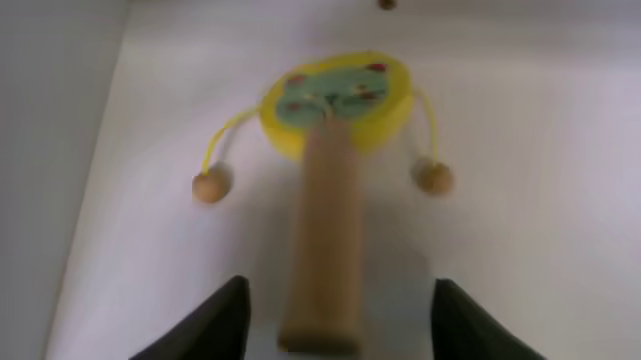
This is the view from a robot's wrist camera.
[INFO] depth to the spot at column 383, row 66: 0.126 m
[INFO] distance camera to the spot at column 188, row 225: 0.119 m
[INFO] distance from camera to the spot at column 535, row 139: 0.129 m
